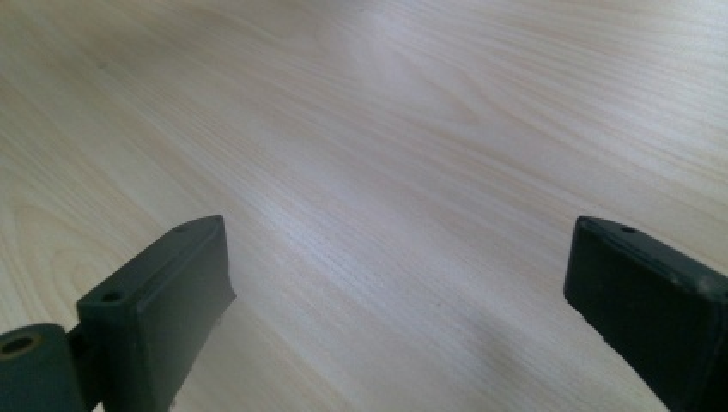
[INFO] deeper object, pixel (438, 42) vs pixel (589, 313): Pixel (438, 42)
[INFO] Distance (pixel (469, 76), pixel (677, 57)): 0.108 meters
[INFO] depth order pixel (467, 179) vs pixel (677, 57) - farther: Pixel (677, 57)
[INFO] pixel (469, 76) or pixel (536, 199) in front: Pixel (536, 199)
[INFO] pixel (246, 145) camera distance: 0.181 meters
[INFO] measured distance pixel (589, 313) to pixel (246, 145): 0.155 meters
